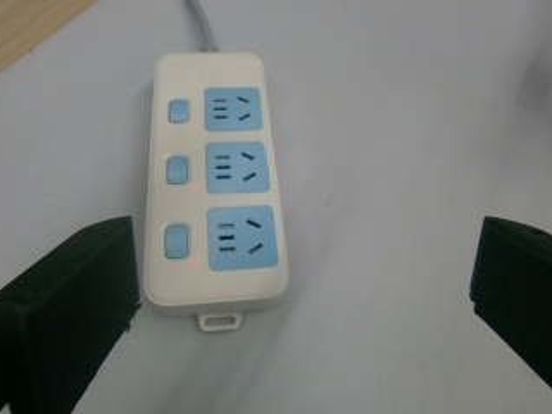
I'm wondering how far the point at 123,209 is from the point at 345,245. Use cm.
13.5 centimeters.
Camera distance of the point at 445,176 in cm?
25.7 centimeters.
Give an estimate of the distance between the point at 521,261 and the point at 445,176. Use cm.
18.9 centimeters.
For the log: distance between the point at 447,385 and the point at 159,128 in cm?
21.2 centimeters.
How far away from the viewer does the point at 521,261 sit in cm?
8.2 centimeters.
What's the depth of the point at 447,385 in this frame in cm?
19.8 centimeters.
